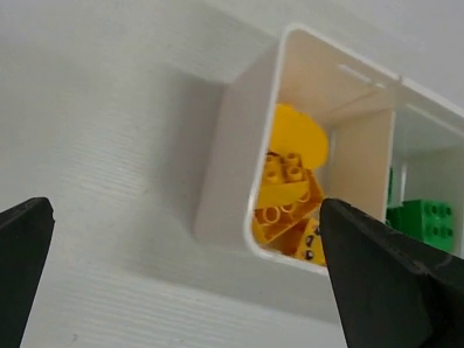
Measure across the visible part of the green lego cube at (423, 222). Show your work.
Real size ≈ 4.0 cm
Opposite edges: (400, 217), (452, 228)
Apparent size = sqrt((452 - 400)^2 + (228 - 217)^2) = 53 px
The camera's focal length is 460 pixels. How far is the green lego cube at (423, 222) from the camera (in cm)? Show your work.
Depth = focal length * real size / apparent size = 460 * 4.0 / 53 = 34.7 cm
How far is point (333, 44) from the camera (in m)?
0.283
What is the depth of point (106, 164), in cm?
30.0
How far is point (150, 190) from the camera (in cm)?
31.0
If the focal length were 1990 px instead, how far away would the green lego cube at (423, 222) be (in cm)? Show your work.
Depth = focal length * real size / apparent size = 1990 * 4.0 / 53 = 150.2 cm
